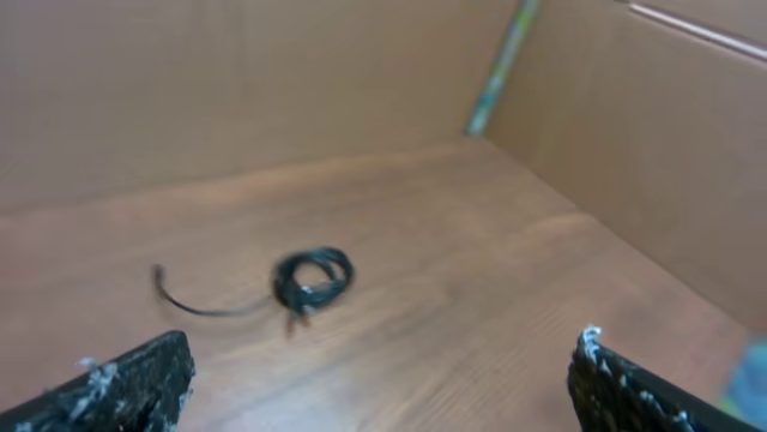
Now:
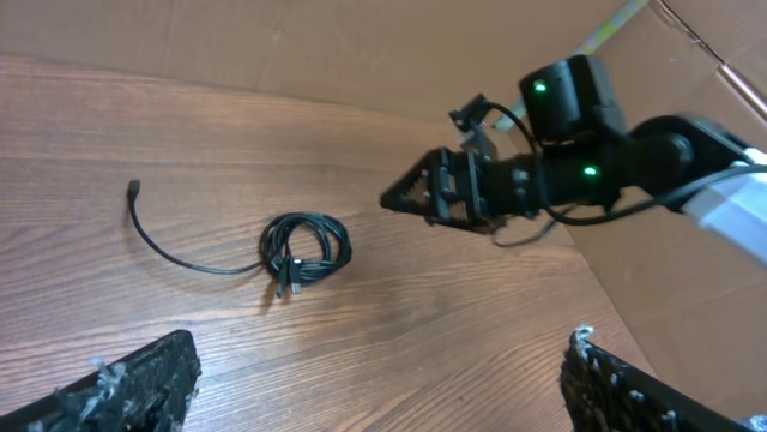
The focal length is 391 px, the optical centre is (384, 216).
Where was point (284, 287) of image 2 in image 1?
[299, 312]
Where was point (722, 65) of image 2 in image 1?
[630, 5]
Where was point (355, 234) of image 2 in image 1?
[355, 256]
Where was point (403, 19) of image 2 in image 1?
[340, 72]
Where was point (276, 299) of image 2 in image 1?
[296, 324]
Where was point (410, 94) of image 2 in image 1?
[374, 130]
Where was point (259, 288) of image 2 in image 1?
[279, 320]
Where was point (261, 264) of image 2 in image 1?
[277, 300]
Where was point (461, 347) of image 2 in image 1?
[483, 324]
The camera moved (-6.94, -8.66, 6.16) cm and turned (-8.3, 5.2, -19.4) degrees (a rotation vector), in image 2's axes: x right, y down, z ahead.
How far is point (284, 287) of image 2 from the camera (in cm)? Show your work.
Match in image 1: (299, 312)
Lens distortion: small
Corrected for the turn = (299, 312) rotated by (8.3, -5.2, 19.4) degrees = (246, 217)
Shift in y = 217 − 287 = -70 px
Pixels from centre = 217 − 216 = 1 px
Depth = (focal length × move down − pixels from centre × move ahead) / shift = (391 × (-8.66) − 1 × 6.16) / (-70) = (-3386.06 − 6.16) / (-70) = -3392.22 / (-70) = 48.5 cm
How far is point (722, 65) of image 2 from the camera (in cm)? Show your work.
Match in image 1: (630, 5)
Lens distortion: small
Corrected for the turn = (630, 5) rotated by (8.3, -5.2, 19.4) degrees = (664, 36)
Shift in x = 664 − 722 = -58 px
Pixels from centre = 664 − 384 = 280 px
Depth = (focal length × move right − pixels from centre × move ahead) / shift = (391 × (-6.94) − 280 × 6.16) / (-58) = (-2713.54 − 1724.8) / (-58) = -4438.34 / (-58) = 76.5 cm
